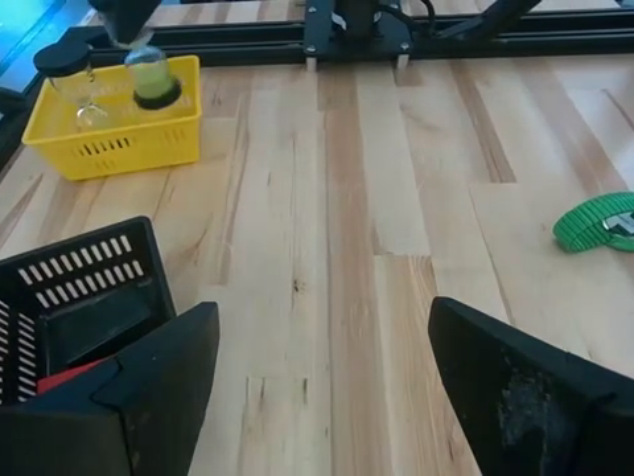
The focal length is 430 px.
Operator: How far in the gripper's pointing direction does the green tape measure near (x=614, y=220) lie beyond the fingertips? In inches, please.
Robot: 8.4 in.
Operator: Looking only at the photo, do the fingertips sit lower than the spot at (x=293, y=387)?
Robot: No.
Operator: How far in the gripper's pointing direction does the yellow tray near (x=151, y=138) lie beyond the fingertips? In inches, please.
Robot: 11.4 in.
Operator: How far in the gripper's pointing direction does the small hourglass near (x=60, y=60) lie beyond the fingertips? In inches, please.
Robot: 11.3 in.
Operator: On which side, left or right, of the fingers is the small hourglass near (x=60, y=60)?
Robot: Left, no doubt.
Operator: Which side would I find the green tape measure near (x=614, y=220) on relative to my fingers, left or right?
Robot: Right, as far as I can tell.
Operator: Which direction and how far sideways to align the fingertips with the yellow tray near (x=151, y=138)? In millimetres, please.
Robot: Should be 135 mm left.
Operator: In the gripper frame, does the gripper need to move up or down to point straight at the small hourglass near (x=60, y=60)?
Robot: In gripper coordinates, the vertical direction toward the small hourglass near (x=60, y=60) is up.
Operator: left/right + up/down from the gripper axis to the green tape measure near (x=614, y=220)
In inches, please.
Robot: It's 9.3 in right and 1.5 in down in the gripper's frame.
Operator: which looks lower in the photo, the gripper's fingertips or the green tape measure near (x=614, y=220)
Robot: The gripper's fingertips are lower in the photo.
